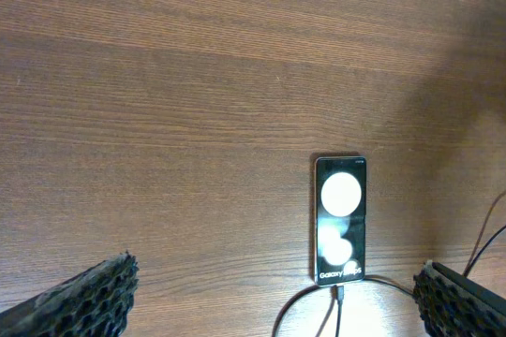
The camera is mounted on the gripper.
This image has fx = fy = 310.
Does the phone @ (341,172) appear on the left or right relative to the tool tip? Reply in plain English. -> To line up with the phone @ (341,172), the gripper must shift right.
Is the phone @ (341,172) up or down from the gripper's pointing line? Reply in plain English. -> For pointing at the phone @ (341,172), the required vertical shift in the gripper's own frame is down.
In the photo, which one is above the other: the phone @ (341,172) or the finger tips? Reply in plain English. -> The phone @ (341,172) appears above the finger tips in the photo.
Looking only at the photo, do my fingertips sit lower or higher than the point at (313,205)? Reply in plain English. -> In the photo, the fingertips appear lower than the point at (313,205).
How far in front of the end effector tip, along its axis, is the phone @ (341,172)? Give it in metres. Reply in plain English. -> Along the tool axis, the phone @ (341,172) sits beyond the tool tip by 0.271 metres.
